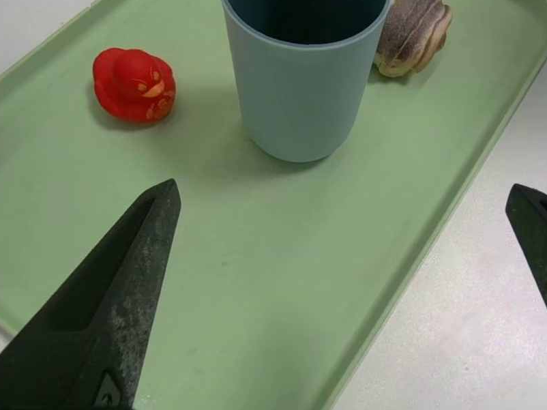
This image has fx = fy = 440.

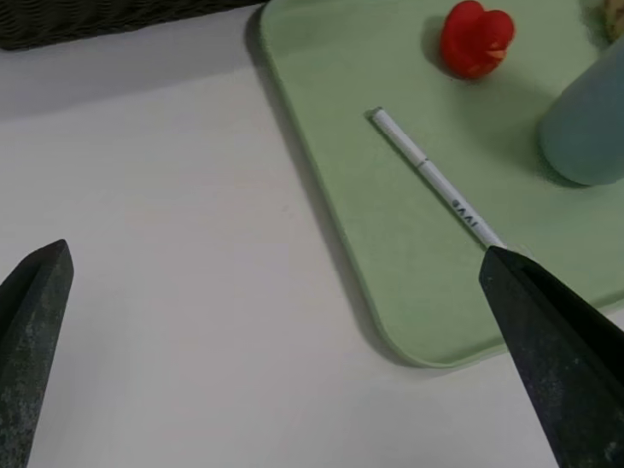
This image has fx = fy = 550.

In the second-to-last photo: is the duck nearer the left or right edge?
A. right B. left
B
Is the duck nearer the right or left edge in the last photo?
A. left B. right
B
